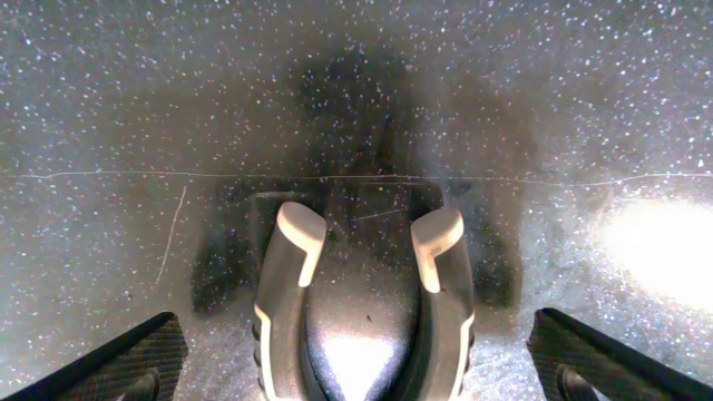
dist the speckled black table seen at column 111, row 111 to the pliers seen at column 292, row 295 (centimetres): 6
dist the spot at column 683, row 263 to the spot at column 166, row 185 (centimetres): 14
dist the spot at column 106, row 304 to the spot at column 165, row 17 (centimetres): 8
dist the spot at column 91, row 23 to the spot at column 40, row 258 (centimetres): 6
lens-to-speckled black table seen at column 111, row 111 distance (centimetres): 9
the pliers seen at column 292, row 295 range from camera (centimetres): 8
